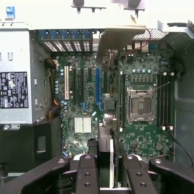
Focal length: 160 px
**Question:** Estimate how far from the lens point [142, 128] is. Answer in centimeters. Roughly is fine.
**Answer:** 43

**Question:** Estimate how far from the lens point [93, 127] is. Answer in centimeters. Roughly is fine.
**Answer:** 43

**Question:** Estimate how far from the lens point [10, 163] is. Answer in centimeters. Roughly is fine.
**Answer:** 29

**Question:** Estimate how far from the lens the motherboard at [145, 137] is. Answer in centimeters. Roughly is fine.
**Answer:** 43

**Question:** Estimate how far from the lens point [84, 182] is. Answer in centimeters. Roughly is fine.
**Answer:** 8

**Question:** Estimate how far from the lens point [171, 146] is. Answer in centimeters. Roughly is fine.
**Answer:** 44

